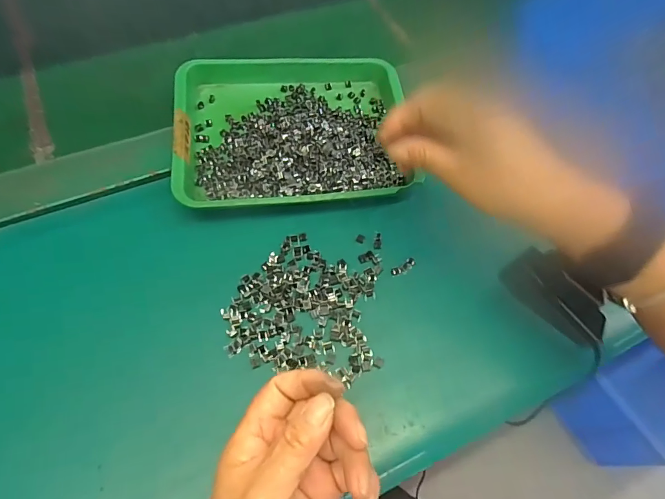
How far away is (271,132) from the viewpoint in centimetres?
38.0

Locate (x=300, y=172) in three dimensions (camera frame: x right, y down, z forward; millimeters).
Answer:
(-28, -66, 356)

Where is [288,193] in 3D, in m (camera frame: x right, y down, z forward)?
(-0.037, -0.047, 0.346)

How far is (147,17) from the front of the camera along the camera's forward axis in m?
0.491

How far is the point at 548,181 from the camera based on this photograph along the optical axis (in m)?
0.243

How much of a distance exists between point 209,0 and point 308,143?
29.8cm

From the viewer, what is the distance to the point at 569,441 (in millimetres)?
964

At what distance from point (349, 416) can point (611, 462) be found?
0.996 metres

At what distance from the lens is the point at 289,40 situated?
20.54 inches

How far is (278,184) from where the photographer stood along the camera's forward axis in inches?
13.81

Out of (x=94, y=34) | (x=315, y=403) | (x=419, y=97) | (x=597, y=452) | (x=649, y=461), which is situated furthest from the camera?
(x=597, y=452)

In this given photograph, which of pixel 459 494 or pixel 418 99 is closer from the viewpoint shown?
pixel 418 99

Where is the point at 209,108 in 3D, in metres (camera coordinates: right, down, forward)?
(-0.121, -0.137, 0.400)

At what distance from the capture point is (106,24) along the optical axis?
0.477 m

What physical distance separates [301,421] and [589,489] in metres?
1.033

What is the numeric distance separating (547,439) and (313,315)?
3.053ft

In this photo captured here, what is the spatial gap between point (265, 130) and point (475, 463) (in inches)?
36.12

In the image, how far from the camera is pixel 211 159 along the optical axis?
14.60 inches

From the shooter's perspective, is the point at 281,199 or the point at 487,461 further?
the point at 487,461

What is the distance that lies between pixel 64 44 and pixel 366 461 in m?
0.512

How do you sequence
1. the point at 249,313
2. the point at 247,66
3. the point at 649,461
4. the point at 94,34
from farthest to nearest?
the point at 649,461 > the point at 94,34 > the point at 247,66 > the point at 249,313

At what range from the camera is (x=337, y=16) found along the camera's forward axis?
1.745ft

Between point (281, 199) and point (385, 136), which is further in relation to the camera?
point (281, 199)
